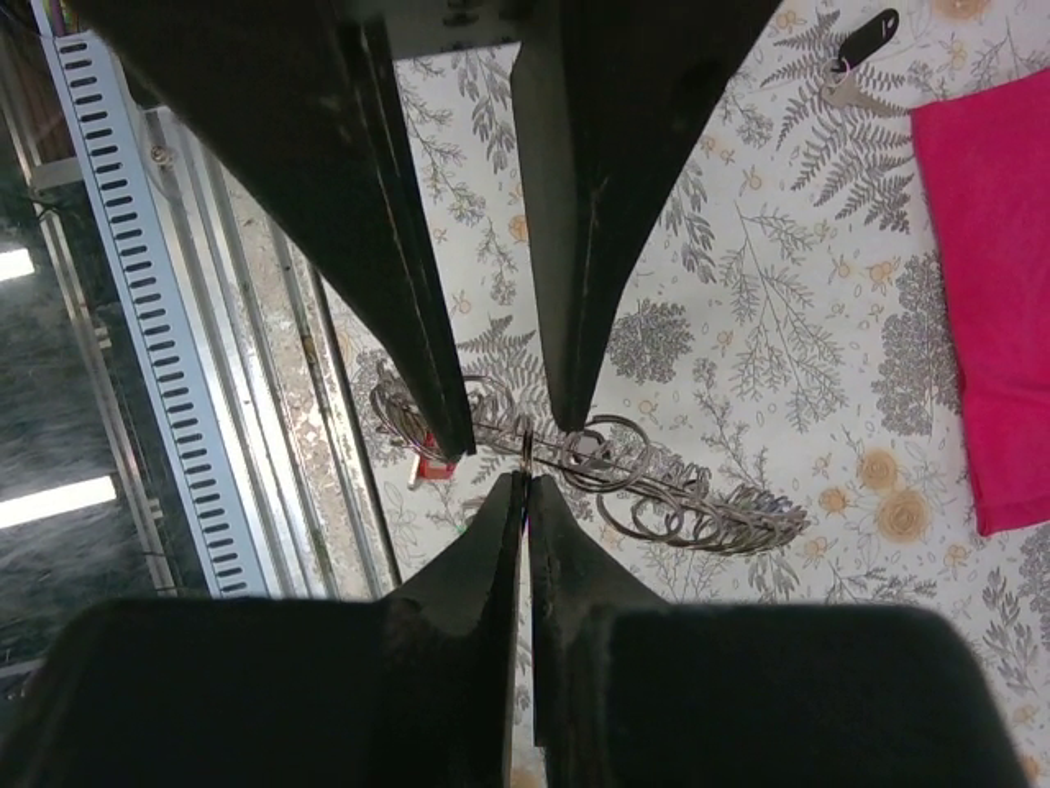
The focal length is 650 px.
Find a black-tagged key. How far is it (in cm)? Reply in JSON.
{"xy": [857, 36], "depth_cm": 41.7}
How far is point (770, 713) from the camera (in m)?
0.03
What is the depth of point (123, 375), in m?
0.44
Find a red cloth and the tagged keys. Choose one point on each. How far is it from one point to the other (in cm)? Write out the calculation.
Red cloth: at (1001, 279), depth ~ 43.3 cm
Tagged keys: at (430, 468), depth ~ 45.0 cm
Gap across the image ~ 41.2 cm
Depth gap = 45.0 - 43.3 = 1.7 cm
Straight-line distance = sqrt(gap across the image**2 + depth gap**2) = sqrt(41.2**2 + 1.7**2) = 41.2 cm
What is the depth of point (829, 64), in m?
0.43
